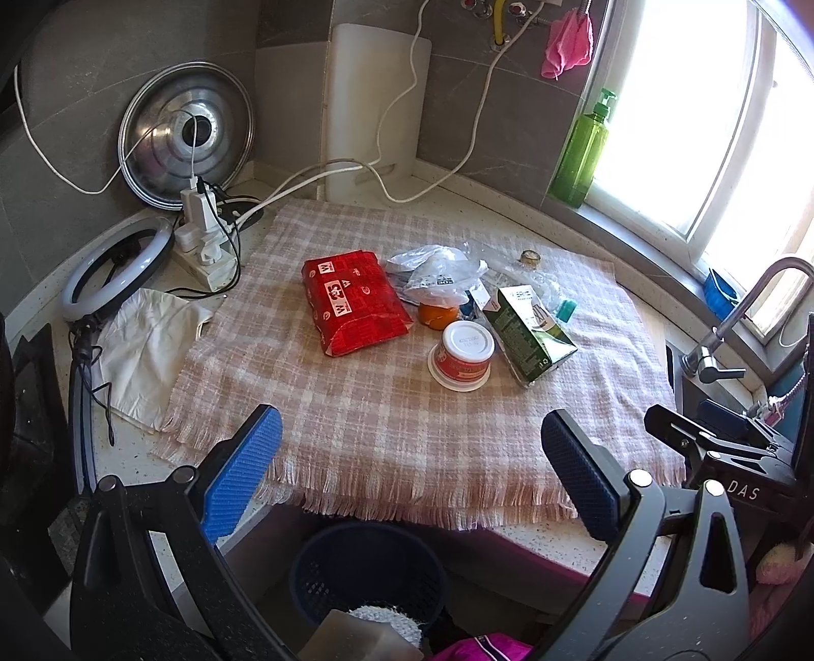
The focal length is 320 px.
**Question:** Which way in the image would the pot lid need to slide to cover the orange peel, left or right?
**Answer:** right

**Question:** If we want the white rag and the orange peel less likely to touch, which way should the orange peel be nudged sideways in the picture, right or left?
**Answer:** right

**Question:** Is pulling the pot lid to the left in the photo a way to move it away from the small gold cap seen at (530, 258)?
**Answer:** yes

